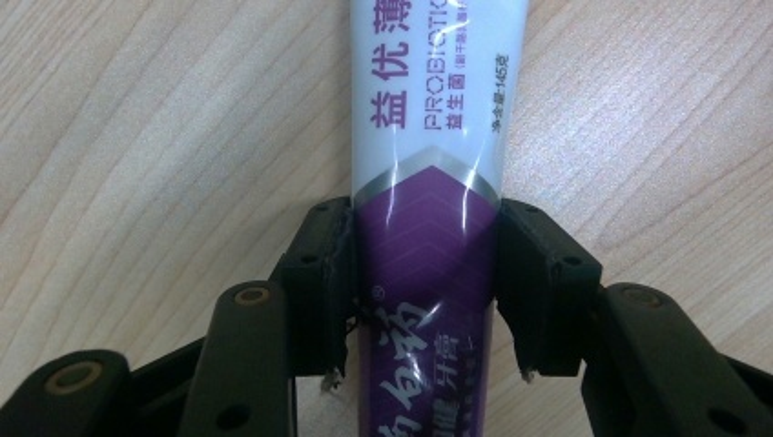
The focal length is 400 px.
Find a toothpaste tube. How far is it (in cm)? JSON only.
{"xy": [436, 48], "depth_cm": 7.3}
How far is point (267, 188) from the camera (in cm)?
10.4
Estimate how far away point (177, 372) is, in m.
0.064
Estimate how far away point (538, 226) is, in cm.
7.8
